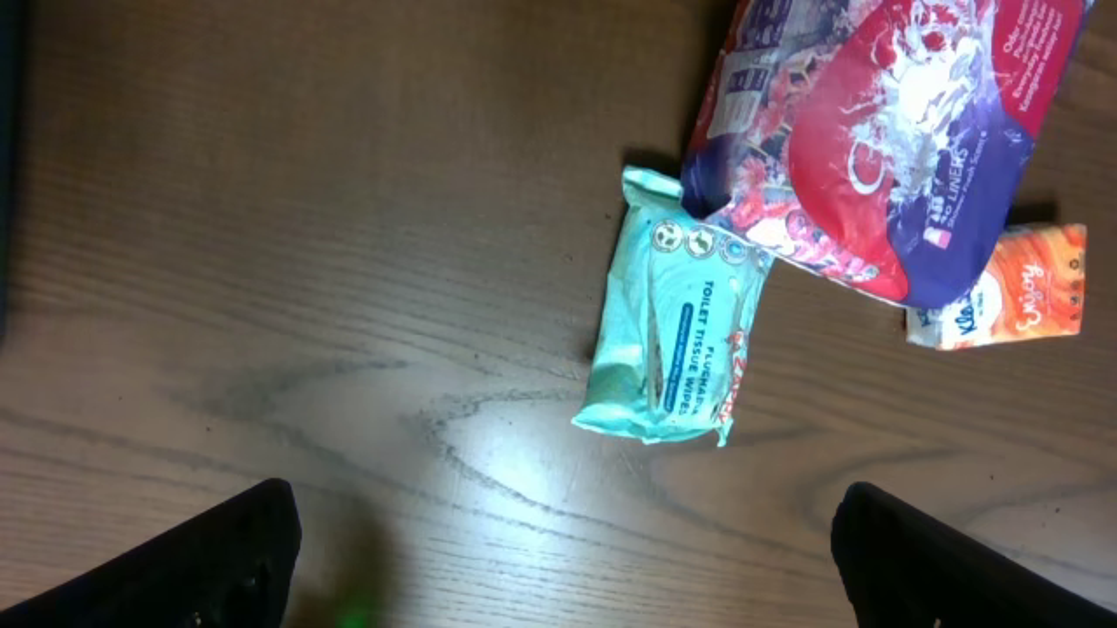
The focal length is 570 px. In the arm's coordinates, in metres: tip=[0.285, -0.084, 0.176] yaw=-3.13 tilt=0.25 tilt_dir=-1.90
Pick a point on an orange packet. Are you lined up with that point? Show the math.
Orange packet: at (1021, 304)
Spot straight below the gripper: (529, 299)
Gap right in the picture ≈ 0.226 m
Gap up in the picture ≈ 0.003 m
Picture right, in the arm's axes = (cos(yaw), sin(yaw)) = (cos(-3.13), sin(-3.13)) = (-1.000, -0.012)
Picture up, in the arm's axes = (-sin(yaw), cos(yaw)) = (0.012, -1.000)
Move = gap right × picture right + gap up × picture up = 0.226 × (-1.000, -0.012) + 0.003 × (0.012, -1.000) = (-0.226, -0.006) m
Goal = tip + move = (0.285, -0.084) + (-0.226, -0.006) = (0.059, -0.090) m
Length of the move = √((-0.226)² + (-0.006)²) = 0.226 m
Lined up (within 0.02 m)? 0.226 ≥ 0.02, so no
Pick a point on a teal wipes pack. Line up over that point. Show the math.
Teal wipes pack: at (688, 273)
Spot straight below the gripper: (529, 299)
Gap right in the picture ≈ 0.068 m
Gap up in the picture ≈ 0.017 m
Picture right, in the arm's axes = (cos(yaw), sin(yaw)) = (cos(-3.13), sin(-3.13)) = (-1.000, -0.012)
Picture up, in the arm's axes = (-sin(yaw), cos(yaw)) = (0.012, -1.000)
Move = gap right × picture right + gap up × picture up = 0.068 × (-1.000, -0.012) + 0.017 × (0.012, -1.000) = (-0.068, -0.018) m
Goal = tip + move = (0.285, -0.084) + (-0.068, -0.018) = (0.217, -0.102) m
Length of the move = √((-0.068)² + (-0.018)²) = 0.070 m
Lined up to begin with (within 0.02 m)? 0.070 ≥ 0.02, so no
